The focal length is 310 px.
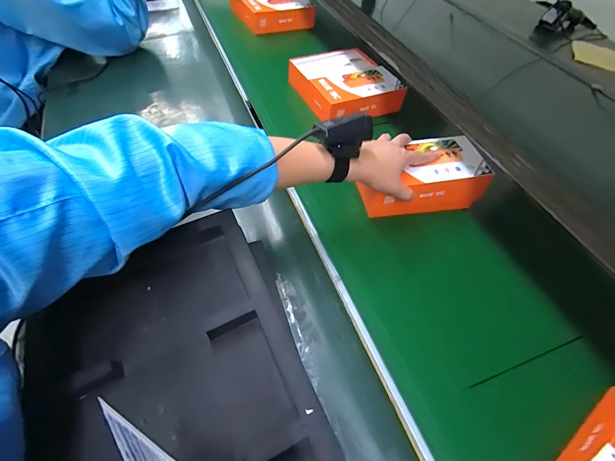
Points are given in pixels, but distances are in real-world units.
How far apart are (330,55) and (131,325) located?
67.9cm

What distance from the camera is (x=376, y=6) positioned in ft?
5.339

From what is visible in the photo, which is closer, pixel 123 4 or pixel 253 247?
pixel 253 247

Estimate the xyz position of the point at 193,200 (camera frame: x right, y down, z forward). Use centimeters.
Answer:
(-11.8, -3.1, 32.0)

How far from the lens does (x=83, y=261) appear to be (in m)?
0.247

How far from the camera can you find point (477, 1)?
1.530 metres

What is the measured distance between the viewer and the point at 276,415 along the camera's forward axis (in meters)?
0.256

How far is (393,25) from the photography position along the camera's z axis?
1.687 meters

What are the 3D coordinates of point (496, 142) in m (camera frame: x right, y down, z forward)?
(0.401, -0.186, 0.659)

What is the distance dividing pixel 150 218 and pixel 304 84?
505mm

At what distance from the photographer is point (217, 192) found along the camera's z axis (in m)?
0.331

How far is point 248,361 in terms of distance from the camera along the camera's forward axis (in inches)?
11.48

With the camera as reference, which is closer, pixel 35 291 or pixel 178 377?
pixel 35 291

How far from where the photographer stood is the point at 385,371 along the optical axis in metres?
0.368

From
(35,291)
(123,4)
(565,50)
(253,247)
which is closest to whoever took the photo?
(35,291)

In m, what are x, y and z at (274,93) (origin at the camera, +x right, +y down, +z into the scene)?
(-0.124, -0.509, 1.153)

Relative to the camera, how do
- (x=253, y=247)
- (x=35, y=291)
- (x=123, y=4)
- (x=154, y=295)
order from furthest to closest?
(x=123, y=4), (x=253, y=247), (x=154, y=295), (x=35, y=291)

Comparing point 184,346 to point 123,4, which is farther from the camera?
point 123,4

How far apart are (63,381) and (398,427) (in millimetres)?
324

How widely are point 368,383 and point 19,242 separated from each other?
0.343m

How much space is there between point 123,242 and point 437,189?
0.419 meters

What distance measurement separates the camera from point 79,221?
0.755 ft

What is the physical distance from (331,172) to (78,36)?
0.703 meters
